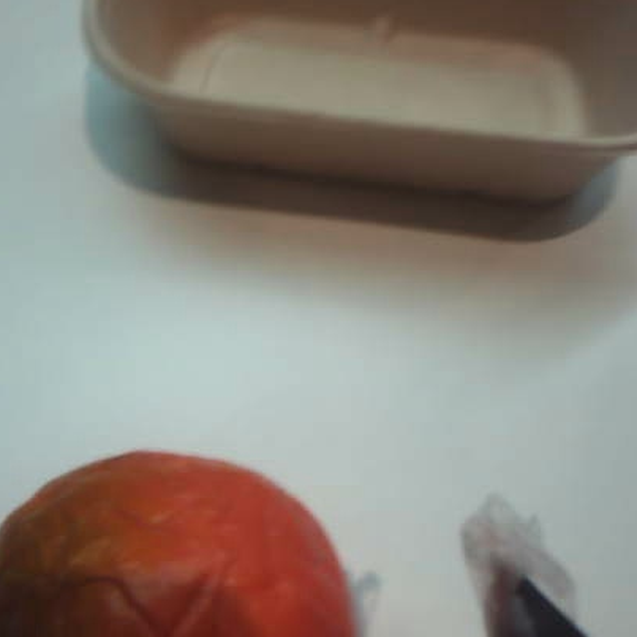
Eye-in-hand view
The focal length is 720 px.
<question>How far is the orange at column 147, row 563 displaced sideways from the gripper fingers (centimetres)?</question>
<answer>Left 1.2cm</answer>
<question>How far off is the orange at column 147, row 563 from whoever took this picture (centimetres)?</question>
<answer>12.1cm</answer>
